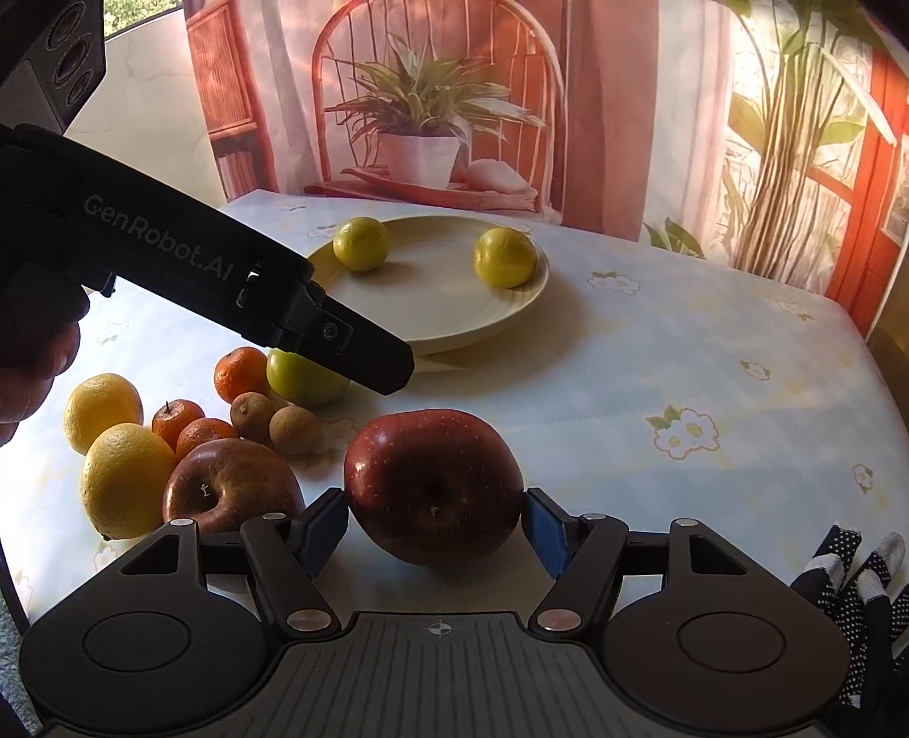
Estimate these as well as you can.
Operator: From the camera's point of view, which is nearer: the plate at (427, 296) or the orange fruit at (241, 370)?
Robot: orange fruit
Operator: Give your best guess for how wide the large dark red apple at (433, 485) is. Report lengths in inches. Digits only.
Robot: 2.2
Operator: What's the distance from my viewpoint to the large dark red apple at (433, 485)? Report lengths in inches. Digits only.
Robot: 4.8
